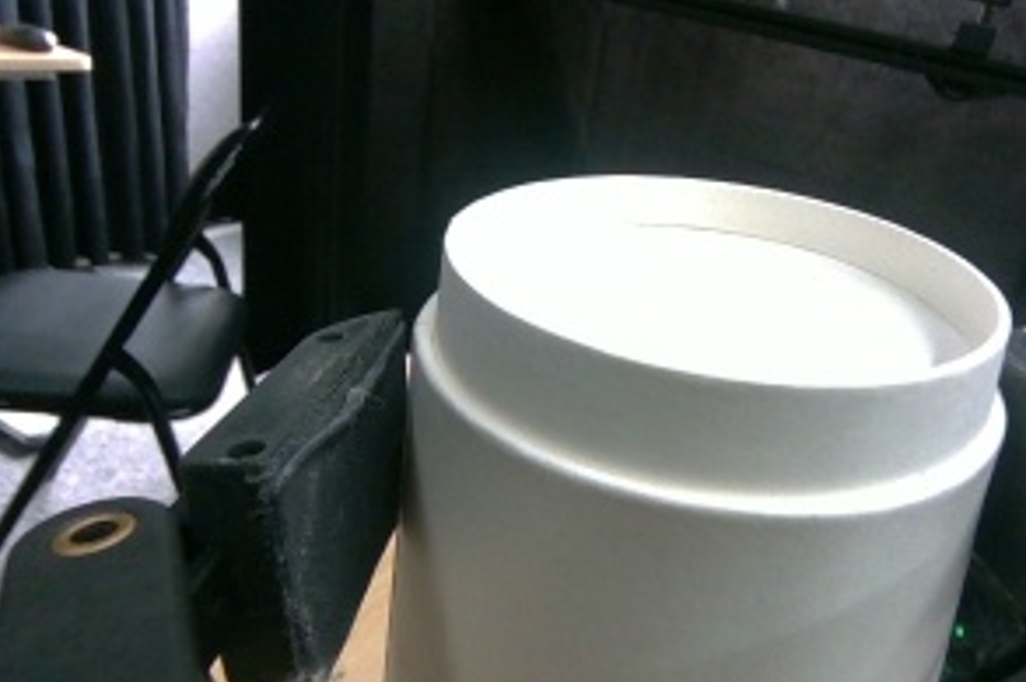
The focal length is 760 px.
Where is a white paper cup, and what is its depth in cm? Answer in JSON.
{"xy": [709, 410], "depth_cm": 6.3}
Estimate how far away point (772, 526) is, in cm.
6.4
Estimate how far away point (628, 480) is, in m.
0.07
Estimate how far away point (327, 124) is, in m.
1.33
